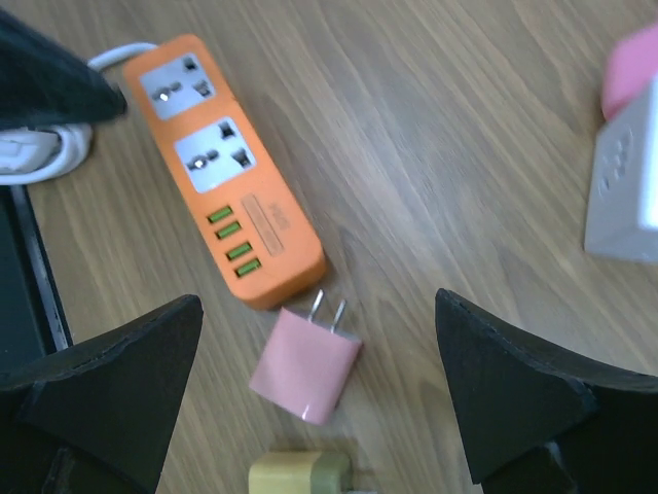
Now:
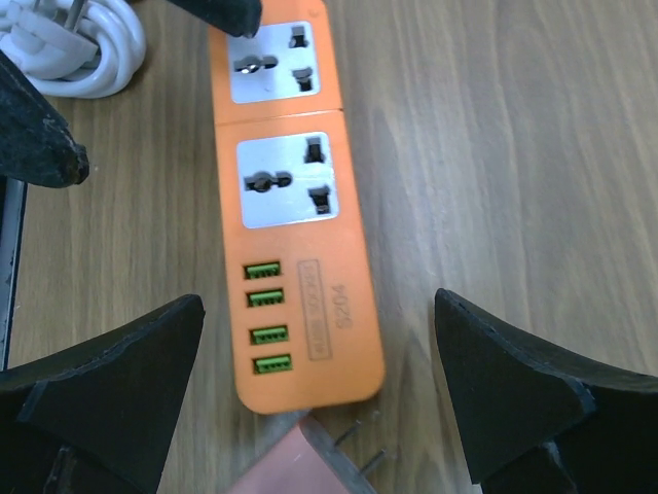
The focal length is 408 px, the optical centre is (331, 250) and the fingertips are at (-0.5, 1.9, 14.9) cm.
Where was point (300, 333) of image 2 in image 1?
[259, 243]
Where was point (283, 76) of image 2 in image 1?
[188, 92]
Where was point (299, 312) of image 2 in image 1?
[253, 230]
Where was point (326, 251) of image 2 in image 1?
[256, 187]
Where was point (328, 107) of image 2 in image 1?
[225, 100]
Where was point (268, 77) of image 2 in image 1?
[178, 96]
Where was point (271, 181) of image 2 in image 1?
[205, 159]
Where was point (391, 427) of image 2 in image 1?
[349, 290]
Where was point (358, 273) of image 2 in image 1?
[282, 192]
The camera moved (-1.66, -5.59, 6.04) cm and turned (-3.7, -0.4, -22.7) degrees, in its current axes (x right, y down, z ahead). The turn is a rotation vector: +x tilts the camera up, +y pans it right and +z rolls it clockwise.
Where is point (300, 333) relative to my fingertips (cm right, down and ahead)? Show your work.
Same point in image 1: (259, 243)
Lens distortion: small
Corrected for the turn = (259, 243) rotated by (3.7, 0.4, 22.7) degrees = (275, 190)
Parallax in y = 190 - 333 = -143 px
Pixels from centre = 190 - 250 = -60 px
Depth = (focal length * move down - pixels from centre * move ahead) / parallax = (408 * (-5.59) - (-60) * 6.04) / (-143) = (-2280.72 - (-362.4)) / (-143) = -1918.32 / (-143) = 13.4 cm
Right of the camera = (x - centre x) * depth / focal length = (300 - 331) * 13.4 / 408 = -1.0 cm
Down from the camera = (y - centre y) * depth / focal length = (333 - 250) * 13.4 / 408 = 2.7 cm
From the fingertips = (right, down, depth) - fingertips = (-1.0, 2.7, 13.4) - (-0.5, 1.9, 14.9) = (-0.5, 0.8, -1.5) cm
Would closing now pinch that exact spot? yes
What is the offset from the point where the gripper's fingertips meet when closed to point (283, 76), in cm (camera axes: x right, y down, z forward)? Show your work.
Same point in image 1: (188, 92)
Lens distortion: small
Corrected for the turn = (188, 92) rotated by (3.7, 0.4, 22.7) degrees = (266, 18)
Parallax in y = 18 - 76 = -58 px
Pixels from centre = 18 - 250 = -232 px
Depth = (focal length * move down - pixels from centre * move ahead) / parallax = (408 * (-5.59) - (-232) * 6.04) / (-58) = (-2280.72 - (-1401.28)) / (-58) = -879.44 / (-58) = 15.2 cm
Right of the camera = (x - centre x) * depth / focal length = (283 - 331) * 15.2 / 408 = -1.8 cm
Down from the camera = (y - centre y) * depth / focal length = (76 - 250) * 15.2 / 408 = -6.5 cm
From the fingertips = (right, down, depth) - fingertips = (-1.8, -6.5, 15.2) - (-0.5, 1.9, 14.9) = (-1.3, -8.4, 0.3) cm
Would closing now pinch that exact spot? no
